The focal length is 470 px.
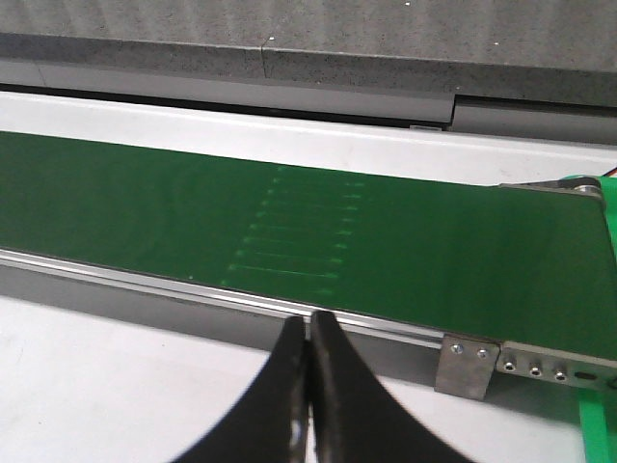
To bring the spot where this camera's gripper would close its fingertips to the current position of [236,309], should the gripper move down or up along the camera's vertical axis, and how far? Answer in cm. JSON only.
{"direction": "down", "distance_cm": 3.2}

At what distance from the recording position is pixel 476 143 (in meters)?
0.554

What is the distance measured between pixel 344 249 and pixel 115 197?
8.22 inches

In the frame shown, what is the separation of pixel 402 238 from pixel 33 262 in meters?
0.290

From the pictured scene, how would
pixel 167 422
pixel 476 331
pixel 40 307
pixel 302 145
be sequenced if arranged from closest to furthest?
pixel 476 331
pixel 167 422
pixel 40 307
pixel 302 145

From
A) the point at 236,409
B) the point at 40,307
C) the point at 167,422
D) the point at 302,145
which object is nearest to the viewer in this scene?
the point at 236,409

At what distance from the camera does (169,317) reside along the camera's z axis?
15.50 inches

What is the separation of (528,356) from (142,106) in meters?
0.586

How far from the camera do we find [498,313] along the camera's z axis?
30.4 centimetres

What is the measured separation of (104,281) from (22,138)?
0.764 ft

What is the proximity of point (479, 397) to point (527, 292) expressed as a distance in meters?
0.082

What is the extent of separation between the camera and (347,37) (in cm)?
56.0

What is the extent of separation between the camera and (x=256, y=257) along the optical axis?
0.354m

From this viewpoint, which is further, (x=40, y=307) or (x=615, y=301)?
(x=40, y=307)

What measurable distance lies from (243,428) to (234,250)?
29.5 cm

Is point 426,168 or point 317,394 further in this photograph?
point 426,168

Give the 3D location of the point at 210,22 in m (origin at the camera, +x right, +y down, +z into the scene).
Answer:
(-0.123, -0.256, 0.620)

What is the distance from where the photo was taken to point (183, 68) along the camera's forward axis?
59.4 cm

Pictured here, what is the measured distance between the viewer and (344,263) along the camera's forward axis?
0.344 metres

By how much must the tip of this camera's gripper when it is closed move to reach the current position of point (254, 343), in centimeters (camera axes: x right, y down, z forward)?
(-4.3, 6.5, 25.8)

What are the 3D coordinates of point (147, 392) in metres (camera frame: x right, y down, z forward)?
(-0.119, 0.129, 0.359)

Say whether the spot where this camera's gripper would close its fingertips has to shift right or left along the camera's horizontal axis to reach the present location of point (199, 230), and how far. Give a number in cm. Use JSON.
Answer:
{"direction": "left", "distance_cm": 8.8}

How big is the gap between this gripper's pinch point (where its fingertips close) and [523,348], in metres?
0.215

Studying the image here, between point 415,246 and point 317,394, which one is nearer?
point 317,394

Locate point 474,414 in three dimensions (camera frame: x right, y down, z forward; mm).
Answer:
(117, 133, 330)

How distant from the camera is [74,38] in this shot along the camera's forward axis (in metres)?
0.611

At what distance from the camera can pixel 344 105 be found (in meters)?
0.589
